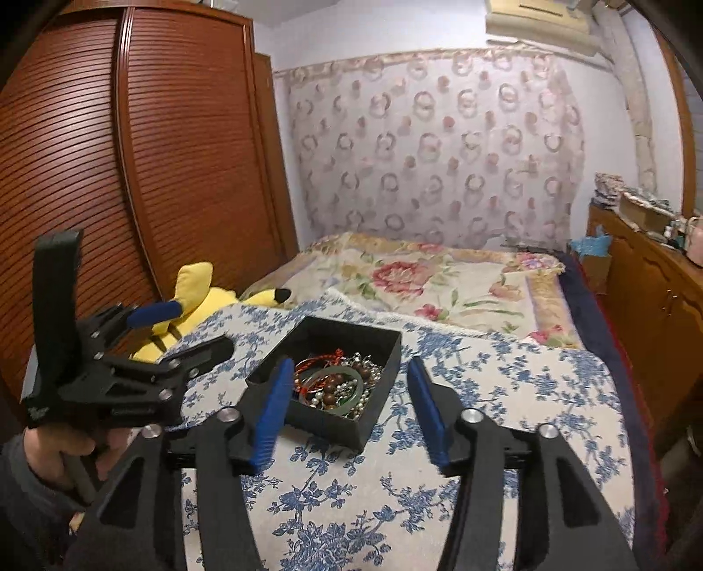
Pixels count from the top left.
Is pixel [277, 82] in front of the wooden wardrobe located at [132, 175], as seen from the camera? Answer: nope
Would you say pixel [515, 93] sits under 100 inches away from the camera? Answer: yep
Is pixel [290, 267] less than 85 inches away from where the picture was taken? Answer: yep
